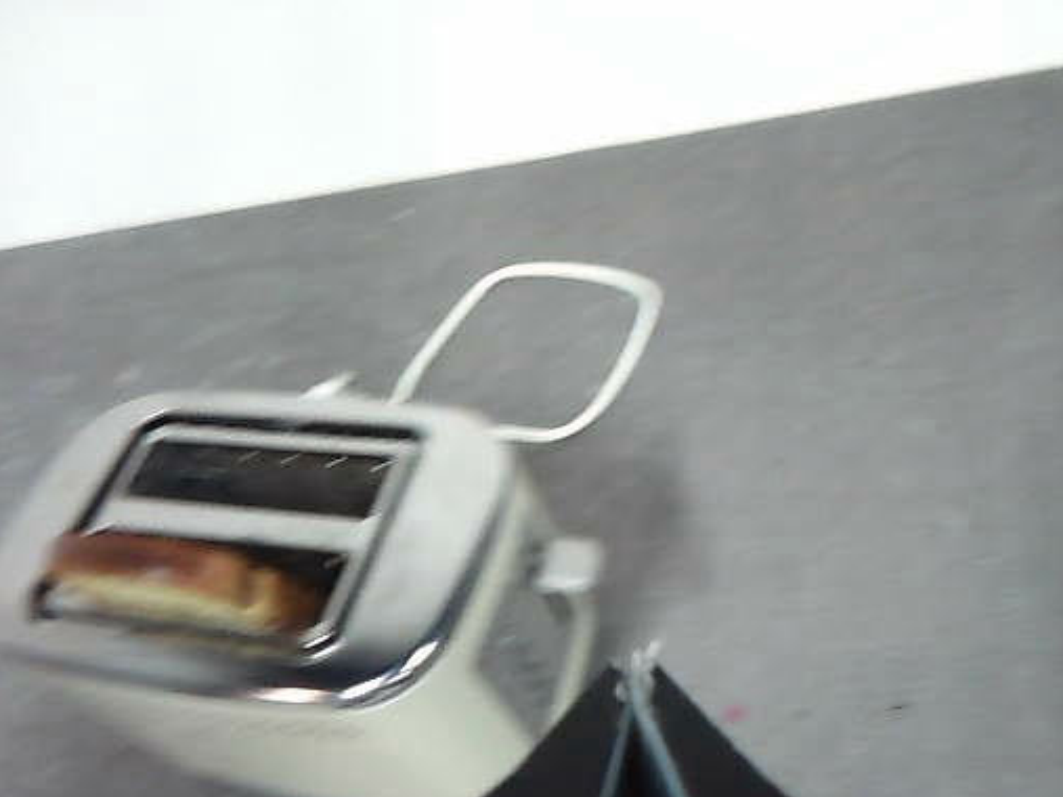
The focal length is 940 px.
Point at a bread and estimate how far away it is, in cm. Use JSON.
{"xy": [198, 586], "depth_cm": 37.9}
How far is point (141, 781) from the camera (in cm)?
57.3
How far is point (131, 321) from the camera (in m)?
0.817
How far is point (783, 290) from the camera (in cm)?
69.3
